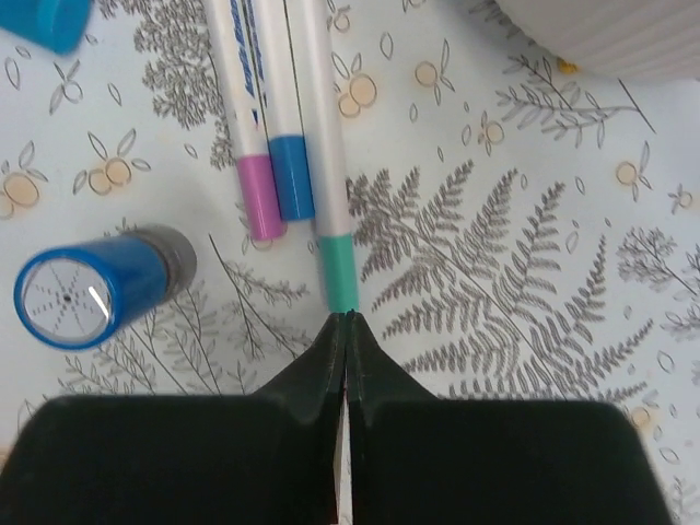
Q: Would taping a card over the right half of the image leave the off-white divided bowl located at [628, 38] mostly uncovered?
A: no
Q: Rotate the picture 90 degrees clockwise: which edge, bottom or top, is the off-white divided bowl located at [628, 38] now closer to?
A: bottom
